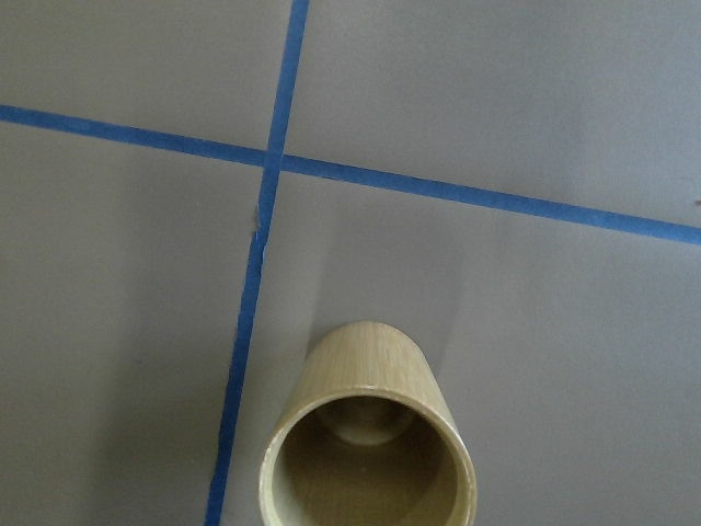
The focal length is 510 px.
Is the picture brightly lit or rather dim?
It's rather dim, with soft shadows across the scene.

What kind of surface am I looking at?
It's a plain greyish flat surface marked with crossing strips of blue tape.

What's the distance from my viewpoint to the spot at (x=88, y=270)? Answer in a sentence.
Along the camera's viewing axis, the spot at (x=88, y=270) is 31.6 centimetres out.

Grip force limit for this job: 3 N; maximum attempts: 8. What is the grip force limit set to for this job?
3 N

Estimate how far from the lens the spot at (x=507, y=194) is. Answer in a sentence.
In camera coordinates, the spot at (x=507, y=194) has a depth of 30.8 centimetres.

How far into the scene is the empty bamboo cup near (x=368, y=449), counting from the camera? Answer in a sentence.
The depth of the empty bamboo cup near (x=368, y=449) is 30.4 centimetres.

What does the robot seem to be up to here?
Possibly reaching for a cup

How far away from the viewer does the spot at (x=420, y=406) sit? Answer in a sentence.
Seen from the camera, the spot at (x=420, y=406) lies at a depth of 18.8 centimetres.

